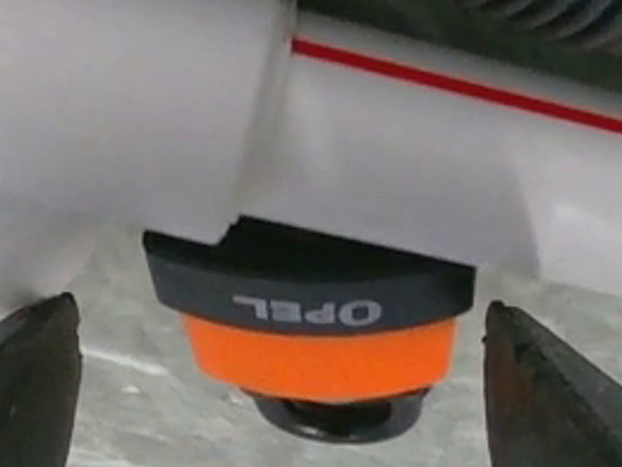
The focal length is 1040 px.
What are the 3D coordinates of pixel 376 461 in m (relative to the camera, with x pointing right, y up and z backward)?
(0.015, -0.050, -0.230)

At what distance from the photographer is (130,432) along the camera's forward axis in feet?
0.746

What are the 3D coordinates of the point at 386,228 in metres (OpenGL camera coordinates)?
(0.009, 0.001, -0.122)

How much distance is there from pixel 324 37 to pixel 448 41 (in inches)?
0.97

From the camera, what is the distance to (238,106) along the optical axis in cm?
11.0

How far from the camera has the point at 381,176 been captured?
116 millimetres

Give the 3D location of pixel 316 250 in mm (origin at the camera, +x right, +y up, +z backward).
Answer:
(1, -2, -137)

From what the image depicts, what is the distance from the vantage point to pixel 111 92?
107 millimetres

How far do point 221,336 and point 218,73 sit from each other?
0.050m

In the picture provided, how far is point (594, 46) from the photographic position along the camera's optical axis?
0.108 metres

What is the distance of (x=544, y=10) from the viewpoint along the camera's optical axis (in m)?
0.104

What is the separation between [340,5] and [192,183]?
0.034 m

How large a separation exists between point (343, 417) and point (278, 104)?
0.221ft

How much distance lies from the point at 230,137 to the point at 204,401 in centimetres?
11.4

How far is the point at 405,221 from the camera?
0.120 meters

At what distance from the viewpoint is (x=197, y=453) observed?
0.765 ft

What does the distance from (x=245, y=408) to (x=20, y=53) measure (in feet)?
0.411

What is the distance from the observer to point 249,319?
142 mm
